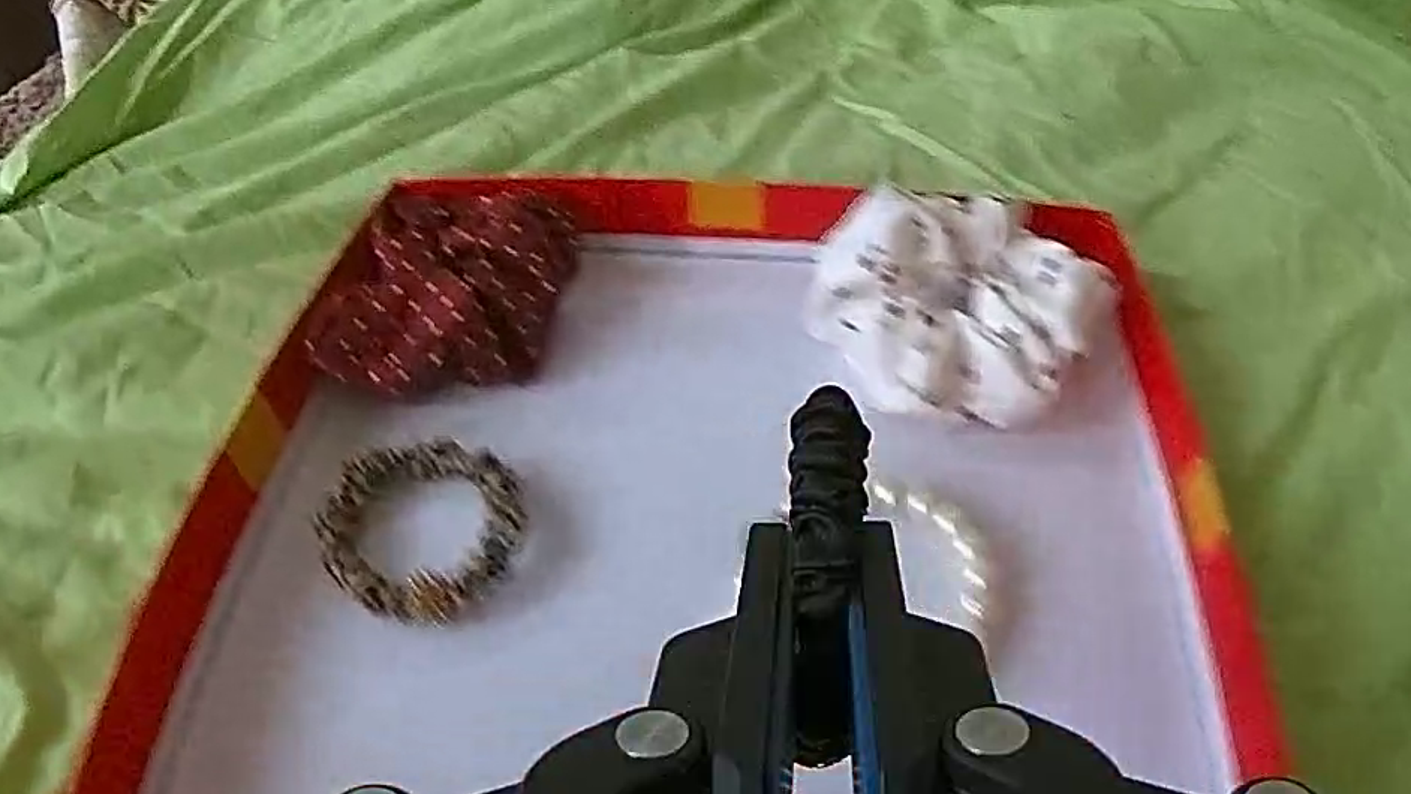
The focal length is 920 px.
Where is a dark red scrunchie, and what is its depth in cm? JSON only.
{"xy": [459, 280], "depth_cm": 26.0}
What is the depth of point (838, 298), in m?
0.28
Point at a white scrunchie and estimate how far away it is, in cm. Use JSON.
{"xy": [966, 315], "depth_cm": 26.9}
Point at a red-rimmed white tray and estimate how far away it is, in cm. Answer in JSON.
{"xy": [259, 694], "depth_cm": 18.5}
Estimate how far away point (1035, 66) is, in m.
0.44
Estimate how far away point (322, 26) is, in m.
0.44
